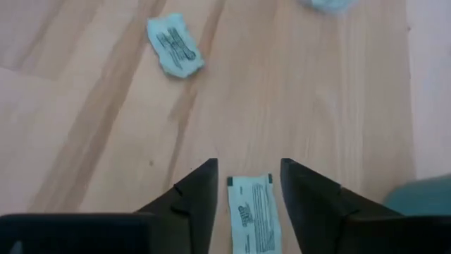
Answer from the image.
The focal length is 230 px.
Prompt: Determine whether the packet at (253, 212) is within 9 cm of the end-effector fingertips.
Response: yes

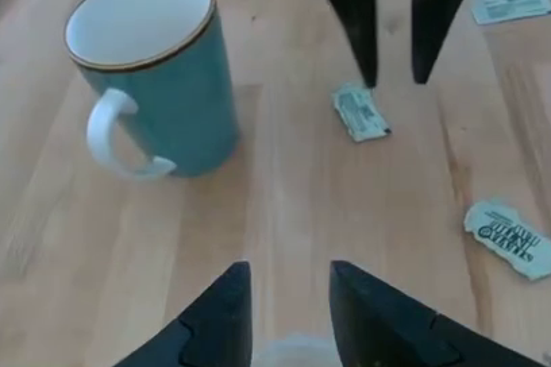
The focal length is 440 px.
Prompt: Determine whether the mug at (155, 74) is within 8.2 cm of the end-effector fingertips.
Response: no

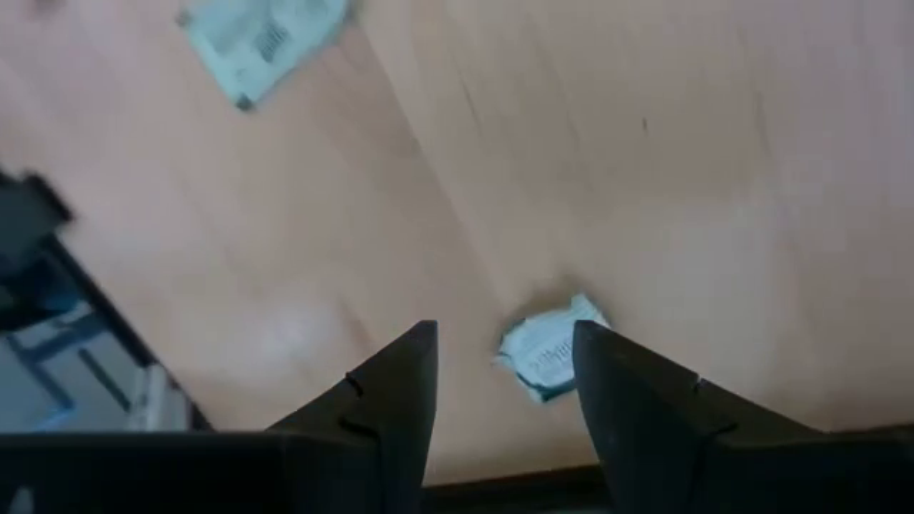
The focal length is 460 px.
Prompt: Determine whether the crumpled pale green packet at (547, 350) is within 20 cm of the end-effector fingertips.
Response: yes

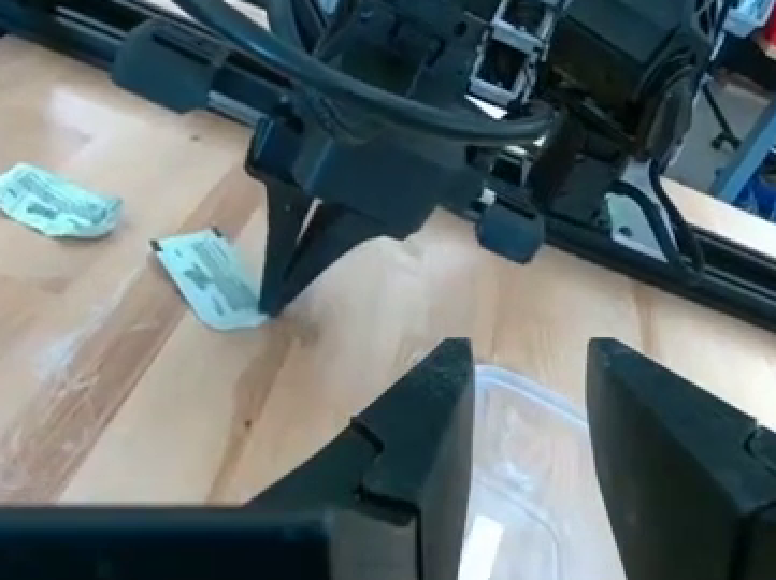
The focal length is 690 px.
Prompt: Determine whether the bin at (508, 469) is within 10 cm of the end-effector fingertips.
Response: no

